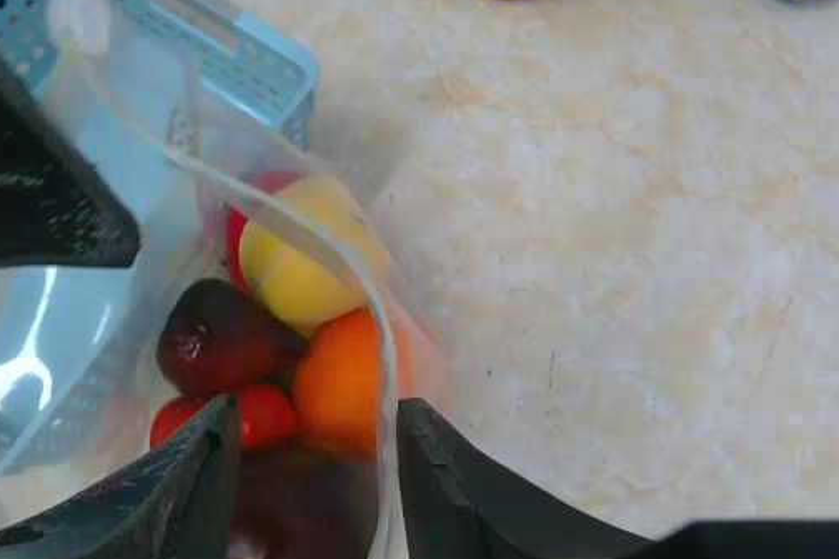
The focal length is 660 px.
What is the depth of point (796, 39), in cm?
47.1
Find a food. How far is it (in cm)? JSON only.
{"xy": [305, 516], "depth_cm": 21.2}
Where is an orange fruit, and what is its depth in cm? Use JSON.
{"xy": [338, 378], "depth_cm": 26.9}
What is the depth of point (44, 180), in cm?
16.3
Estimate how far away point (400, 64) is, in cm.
47.0
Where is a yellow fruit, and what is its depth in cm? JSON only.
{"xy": [293, 286], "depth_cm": 27.1}
